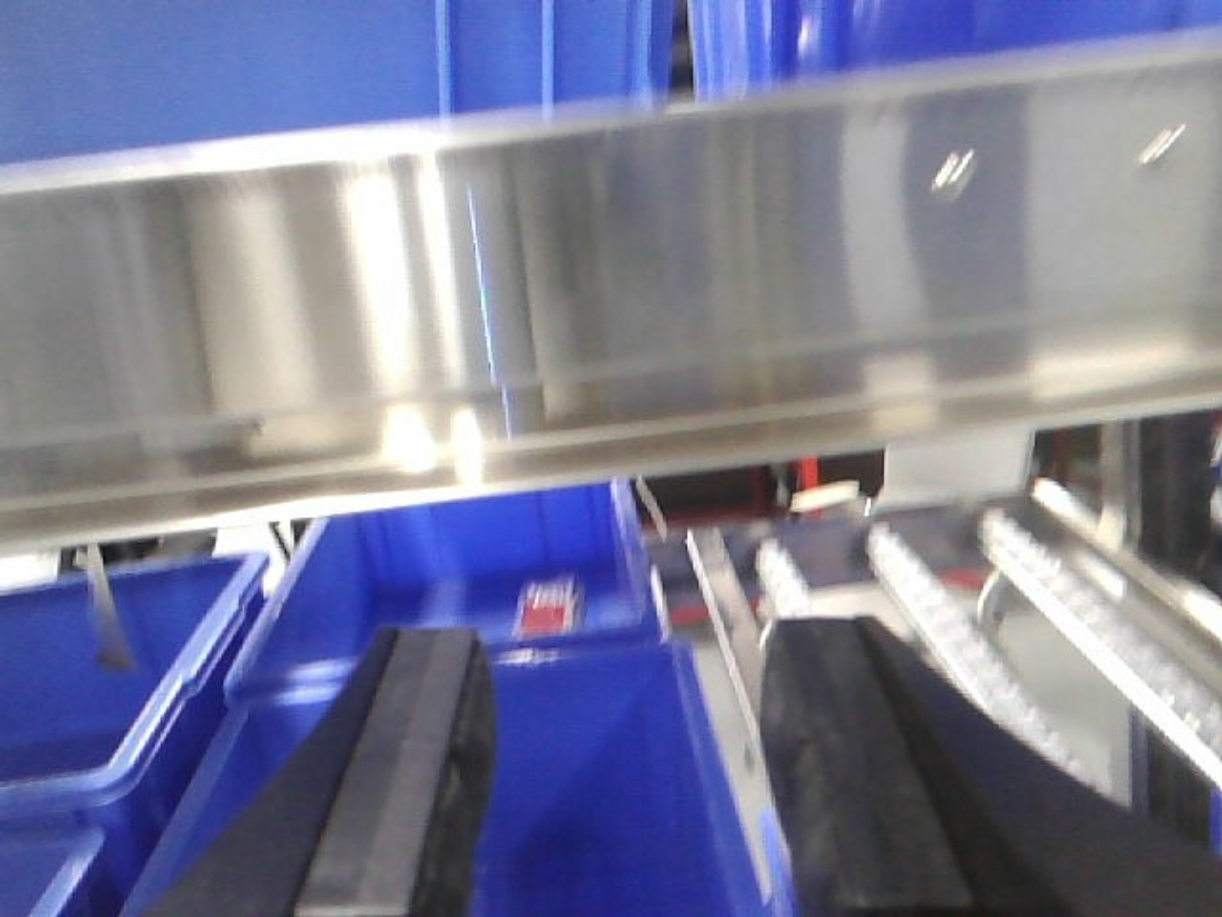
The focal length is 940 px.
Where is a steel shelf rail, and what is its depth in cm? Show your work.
Position in the image: (611, 289)
Opposite edges: (589, 120), (631, 470)
Span in pixels = √((631 - 589)² + (470 - 120)²) = 353 px
Physical span ≈ 10.1 cm
Distance from the camera = focal length · physical span / span in pixels = 940 · 10.1 / 353 = 26.9 cm
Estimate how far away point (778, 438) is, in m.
0.282
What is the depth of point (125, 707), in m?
0.909
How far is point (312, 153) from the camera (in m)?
0.247
